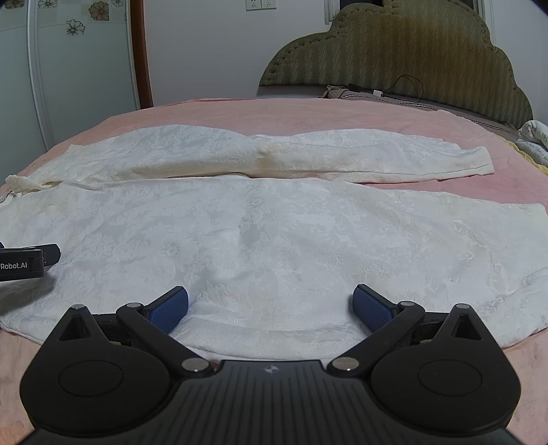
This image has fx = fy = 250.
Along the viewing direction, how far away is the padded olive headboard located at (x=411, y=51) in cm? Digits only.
106.3
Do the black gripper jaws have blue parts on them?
Yes, there is a blue part on each side of the gripper.
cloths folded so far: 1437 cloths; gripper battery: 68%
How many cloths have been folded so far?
So far, 1437 cloths have been folded.
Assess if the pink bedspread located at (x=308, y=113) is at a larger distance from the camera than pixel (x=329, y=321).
yes
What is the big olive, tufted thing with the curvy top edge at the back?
It is a padded headboard.
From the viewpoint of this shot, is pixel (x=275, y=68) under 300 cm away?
yes
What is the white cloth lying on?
It is lying on a bed with a pink cover.
